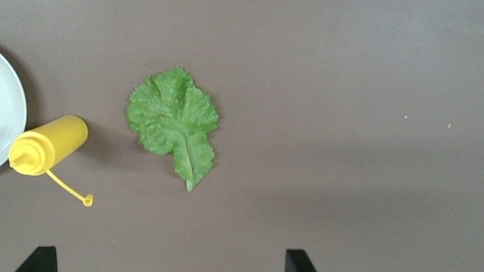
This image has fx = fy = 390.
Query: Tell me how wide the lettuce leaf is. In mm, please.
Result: 140 millimeters
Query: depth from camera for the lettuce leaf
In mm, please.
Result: 528 millimeters
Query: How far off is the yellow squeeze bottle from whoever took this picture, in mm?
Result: 397 millimeters
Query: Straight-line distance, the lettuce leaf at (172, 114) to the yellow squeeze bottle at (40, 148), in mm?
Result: 185 millimeters
